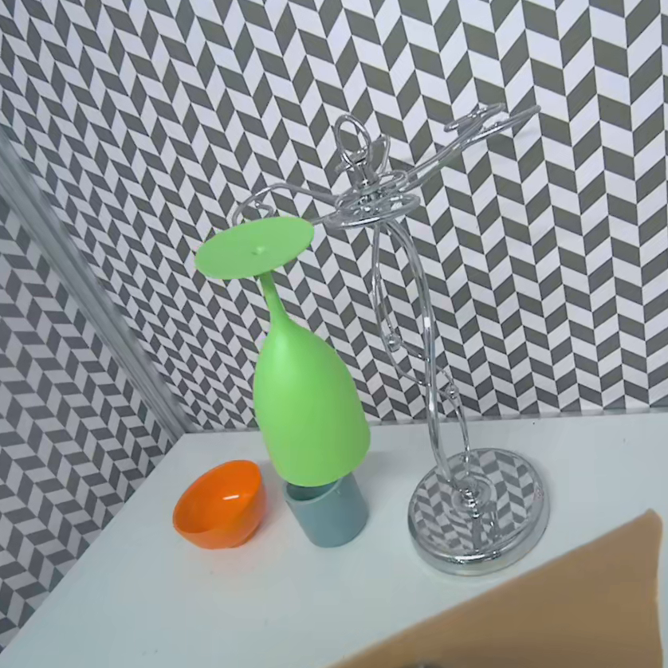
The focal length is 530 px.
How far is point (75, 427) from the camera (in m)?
0.789
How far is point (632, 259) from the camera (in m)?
0.505
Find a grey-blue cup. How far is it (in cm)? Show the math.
Pixel: (332, 509)
Endpoints: (295, 518), (367, 506)
Apparent size = √((367 - 295)² + (518 - 506)²) = 73 px
Real size ≈ 7.8 cm
Depth = focal length · real size / apparent size = 530 · 7.8 / 73 = 56.6 cm
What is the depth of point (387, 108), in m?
0.511
